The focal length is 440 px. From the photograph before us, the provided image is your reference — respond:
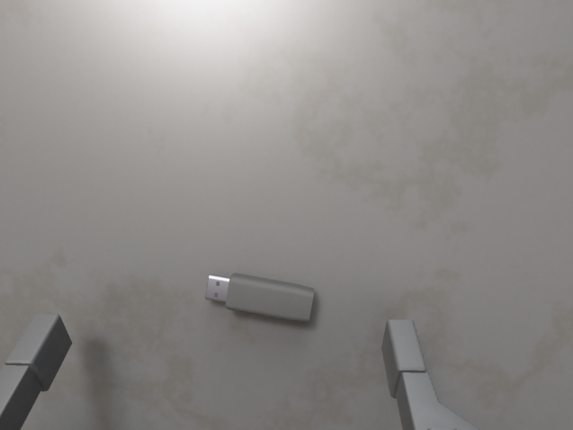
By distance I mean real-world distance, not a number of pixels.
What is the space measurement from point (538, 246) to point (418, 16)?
7.9 cm

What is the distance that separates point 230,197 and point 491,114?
83 millimetres

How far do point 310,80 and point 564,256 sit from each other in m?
0.095

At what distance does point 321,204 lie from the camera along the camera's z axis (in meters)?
0.137

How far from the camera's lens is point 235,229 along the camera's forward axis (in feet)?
0.458

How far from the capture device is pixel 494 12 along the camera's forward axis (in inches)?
5.06

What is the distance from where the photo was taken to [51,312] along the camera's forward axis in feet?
0.478

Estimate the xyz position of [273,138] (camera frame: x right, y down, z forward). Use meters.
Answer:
(-0.004, -0.024, 0.136)

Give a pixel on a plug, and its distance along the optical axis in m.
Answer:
(262, 296), 0.134 m

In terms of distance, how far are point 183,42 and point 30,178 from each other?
0.066 meters

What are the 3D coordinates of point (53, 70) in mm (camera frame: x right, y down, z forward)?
(-73, -45, 137)

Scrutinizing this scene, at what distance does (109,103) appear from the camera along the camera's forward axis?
13.7cm

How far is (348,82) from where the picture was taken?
0.133 m

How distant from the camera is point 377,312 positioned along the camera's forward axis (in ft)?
0.459

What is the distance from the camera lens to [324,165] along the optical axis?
0.136 m
